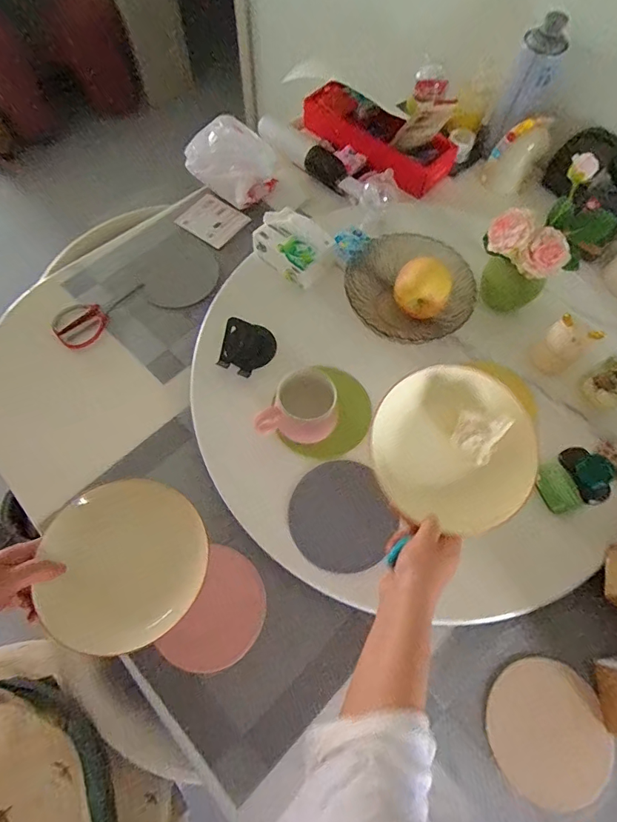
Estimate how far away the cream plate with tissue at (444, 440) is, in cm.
53.7
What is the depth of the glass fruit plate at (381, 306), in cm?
73.7
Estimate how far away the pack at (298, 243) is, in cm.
73.9
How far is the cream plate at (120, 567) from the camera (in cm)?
46.8
